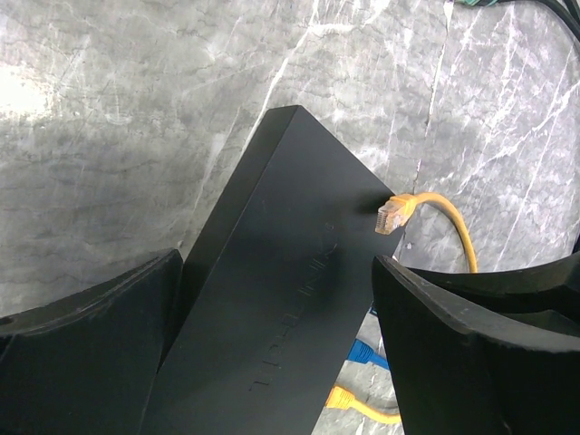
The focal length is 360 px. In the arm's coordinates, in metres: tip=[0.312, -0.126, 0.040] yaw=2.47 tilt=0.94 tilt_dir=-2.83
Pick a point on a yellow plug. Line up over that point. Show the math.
Yellow plug: at (400, 207)
Spot straight below the gripper: (271, 260)
Error right in the picture ≈ 0.058 m
Error up in the picture ≈ 0.022 m
Picture right, in the arm's axes = (cos(yaw), sin(yaw)) = (cos(2.47), sin(2.47)) = (-0.783, 0.622)
Picture up, in the arm's axes = (-sin(yaw), cos(yaw)) = (-0.622, -0.783)
Move = error right × picture right + error up × picture up = 0.058 × (-0.783, 0.622) + 0.022 × (-0.622, -0.783) = (-0.059, 0.019) m
Goal = tip + move = (0.312, -0.126) + (-0.059, 0.019) = (0.253, -0.107) m
Distance to move = √((-0.059)² + 0.019²) = 0.062 m
Lined up before moving (within 0.02 m)? 0.062 ≥ 0.02, so no
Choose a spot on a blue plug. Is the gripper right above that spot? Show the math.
Blue plug: at (361, 352)
Spot straight below the gripper: (271, 260)
Error right in the picture ≈ 0.072 m
Error up in the picture ≈ -0.069 m
Picture right, in the arm's axes = (cos(yaw), sin(yaw)) = (cos(2.47), sin(2.47)) = (-0.783, 0.622)
Picture up, in the arm's axes = (-sin(yaw), cos(yaw)) = (-0.622, -0.783)
Move = error right × picture right + error up × picture up = 0.072 × (-0.783, 0.622) + (-0.069) × (-0.622, -0.783) = (-0.013, 0.099) m
Goal = tip + move = (0.312, -0.126) + (-0.013, 0.099) = (0.299, -0.027) m
Distance to move = √((-0.013)² + 0.099²) = 0.100 m
Lined up (within 0.02 m)? 0.100 ≥ 0.02, so no
